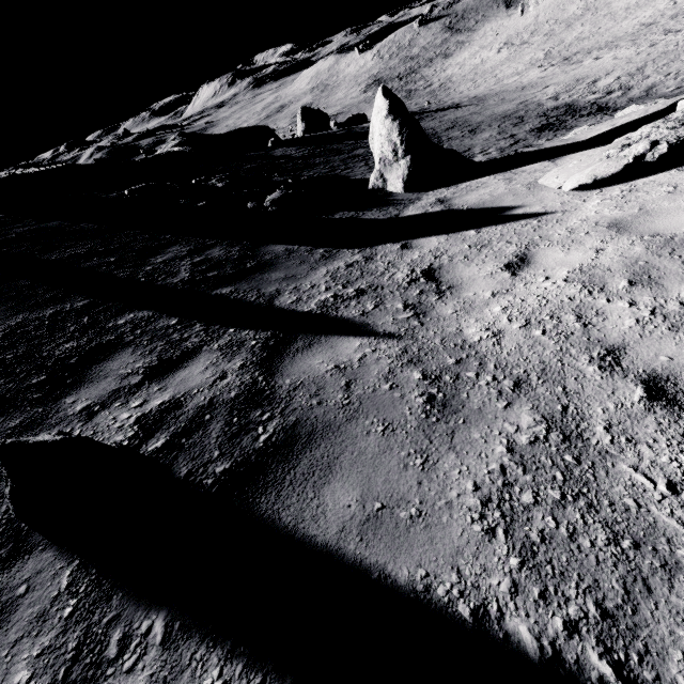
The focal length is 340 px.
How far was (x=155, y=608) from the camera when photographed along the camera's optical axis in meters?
1.68

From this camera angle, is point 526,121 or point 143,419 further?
point 526,121

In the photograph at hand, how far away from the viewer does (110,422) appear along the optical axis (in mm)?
2889

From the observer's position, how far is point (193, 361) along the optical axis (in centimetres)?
357

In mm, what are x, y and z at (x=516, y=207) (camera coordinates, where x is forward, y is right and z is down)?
(5758, 2942, -2258)

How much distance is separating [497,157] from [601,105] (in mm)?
12298

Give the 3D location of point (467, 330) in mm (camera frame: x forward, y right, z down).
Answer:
(3303, 1213, -108)

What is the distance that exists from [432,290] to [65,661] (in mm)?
4104

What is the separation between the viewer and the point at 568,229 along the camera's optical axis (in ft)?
14.7

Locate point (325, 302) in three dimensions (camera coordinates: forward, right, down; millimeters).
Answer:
(4391, -213, -501)

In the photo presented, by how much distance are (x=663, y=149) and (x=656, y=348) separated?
14.2 ft

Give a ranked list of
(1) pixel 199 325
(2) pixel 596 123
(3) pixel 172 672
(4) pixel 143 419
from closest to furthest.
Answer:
(3) pixel 172 672, (4) pixel 143 419, (1) pixel 199 325, (2) pixel 596 123

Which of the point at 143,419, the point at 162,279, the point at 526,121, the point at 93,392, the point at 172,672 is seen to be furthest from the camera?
the point at 526,121

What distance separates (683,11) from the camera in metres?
31.3

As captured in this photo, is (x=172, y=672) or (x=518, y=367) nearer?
(x=172, y=672)

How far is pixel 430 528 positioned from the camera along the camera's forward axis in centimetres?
183

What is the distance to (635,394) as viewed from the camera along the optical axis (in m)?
2.24

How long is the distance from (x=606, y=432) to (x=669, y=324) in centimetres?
117

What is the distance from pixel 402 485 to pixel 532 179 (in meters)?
7.28

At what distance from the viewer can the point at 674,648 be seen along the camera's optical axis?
1320mm

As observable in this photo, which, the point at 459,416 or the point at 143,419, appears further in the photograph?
the point at 143,419

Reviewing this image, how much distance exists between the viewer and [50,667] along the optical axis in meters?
1.54

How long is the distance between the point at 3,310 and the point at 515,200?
829cm
